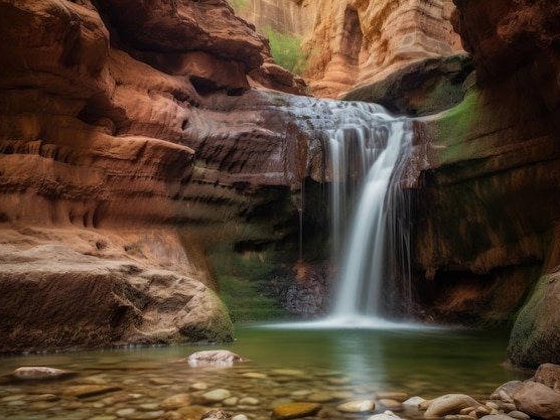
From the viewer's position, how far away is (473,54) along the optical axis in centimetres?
1000

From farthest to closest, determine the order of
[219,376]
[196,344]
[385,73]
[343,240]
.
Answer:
[385,73]
[343,240]
[196,344]
[219,376]

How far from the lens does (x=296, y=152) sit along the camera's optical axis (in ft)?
39.5

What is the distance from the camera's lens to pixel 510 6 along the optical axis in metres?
7.75

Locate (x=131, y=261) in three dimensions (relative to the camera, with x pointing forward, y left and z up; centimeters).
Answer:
(751, 219, -76)

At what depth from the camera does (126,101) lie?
10.4 m

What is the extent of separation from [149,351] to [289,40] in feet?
93.8

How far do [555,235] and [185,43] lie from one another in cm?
923

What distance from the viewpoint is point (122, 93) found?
10.5 metres

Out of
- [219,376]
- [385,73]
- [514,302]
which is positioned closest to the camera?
[219,376]

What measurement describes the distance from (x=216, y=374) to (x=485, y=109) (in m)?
7.88

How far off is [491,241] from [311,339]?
4.93 meters

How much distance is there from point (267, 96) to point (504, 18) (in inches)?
259

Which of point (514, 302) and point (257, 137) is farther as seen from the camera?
point (257, 137)

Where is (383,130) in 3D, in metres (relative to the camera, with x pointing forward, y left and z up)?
(12.14, -2.44, 1.88)

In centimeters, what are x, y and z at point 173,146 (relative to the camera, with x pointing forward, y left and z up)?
(1040, 217, 129)

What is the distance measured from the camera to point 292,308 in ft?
39.1

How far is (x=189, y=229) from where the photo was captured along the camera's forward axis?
11258mm

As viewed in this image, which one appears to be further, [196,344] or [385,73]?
[385,73]

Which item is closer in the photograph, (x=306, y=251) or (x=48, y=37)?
(x=48, y=37)

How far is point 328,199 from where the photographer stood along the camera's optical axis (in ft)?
38.9

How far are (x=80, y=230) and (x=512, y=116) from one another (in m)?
7.88

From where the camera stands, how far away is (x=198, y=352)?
17.4 feet
